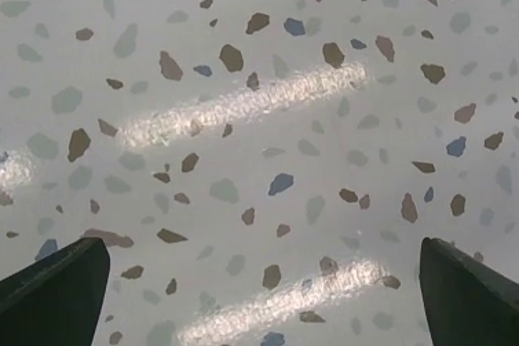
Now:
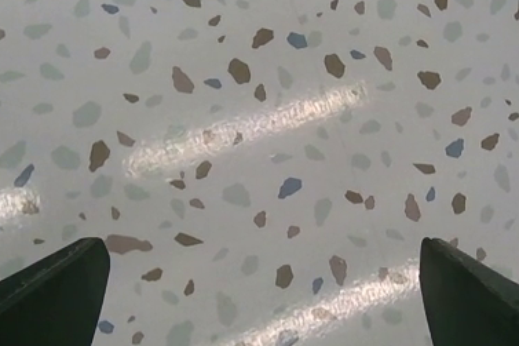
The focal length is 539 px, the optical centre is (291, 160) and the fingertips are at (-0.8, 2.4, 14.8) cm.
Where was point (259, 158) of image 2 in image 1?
[250, 152]
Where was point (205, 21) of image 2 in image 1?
[197, 3]
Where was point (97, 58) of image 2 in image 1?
[78, 40]
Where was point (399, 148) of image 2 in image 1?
[398, 145]
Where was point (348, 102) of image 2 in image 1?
[347, 95]
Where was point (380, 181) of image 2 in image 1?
[377, 179]
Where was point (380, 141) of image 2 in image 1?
[378, 137]
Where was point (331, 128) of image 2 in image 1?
[326, 122]
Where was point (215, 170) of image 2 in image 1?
[202, 163]
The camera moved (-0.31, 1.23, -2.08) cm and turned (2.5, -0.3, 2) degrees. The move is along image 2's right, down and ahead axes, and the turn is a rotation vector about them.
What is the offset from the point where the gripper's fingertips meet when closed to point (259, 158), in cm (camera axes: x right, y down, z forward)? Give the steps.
Same point in image 1: (250, 152)
Lens distortion: small
With the camera's turn undone = (250, 152) rotated by (-2.5, 0.3, -2) degrees = (253, 177)
Shift in y = 177 - 158 = 19 px
Pixels from centre = 177 - 160 = 17 px
Depth = (focal length · move down - pixels from centre · move ahead) / shift = (539 · 1.23 - 17 · (-2.08)) / 19 = (662.97 - (-35.36)) / 19 = 698.33 / 19 = 36.8 cm
Right of the camera = (x - centre x) · depth / focal length = (259 - 291) · 36.8 / 539 = -2.2 cm
Down from the camera = (y - centre y) · depth / focal length = (158 - 160) · 36.8 / 539 = -0.1 cm
Offset = (right, down, depth) - fingertips = (-2.2, -0.1, 36.8) - (-0.8, 2.4, 14.8) = (-1.4, -2.5, 22.0) cm
Is that point where the fingertips would close? no
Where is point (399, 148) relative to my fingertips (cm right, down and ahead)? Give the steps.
Same point in image 1: (398, 145)
Lens distortion: small
With the camera's turn undone = (398, 145) rotated by (-2.5, 0.3, -2) degrees = (401, 165)
Shift in y = 165 - 148 = 17 px
Pixels from centre = 165 - 160 = 5 px
Depth = (focal length · move down - pixels from centre · move ahead) / shift = (539 · 1.23 - 5 · (-2.08)) / 17 = (662.97 - (-10.4)) / 17 = 673.37 / 17 = 39.6 cm
Right of the camera = (x - centre x) · depth / focal length = (399 - 291) · 39.6 / 539 = 7.9 cm
Down from the camera = (y - centre y) · depth / focal length = (148 - 160) · 39.6 / 539 = -0.9 cm
Offset = (right, down, depth) - fingertips = (7.9, -0.9, 39.6) - (-0.8, 2.4, 14.8) = (8.7, -3.3, 24.8) cm
Is that point where the fingertips would close? no
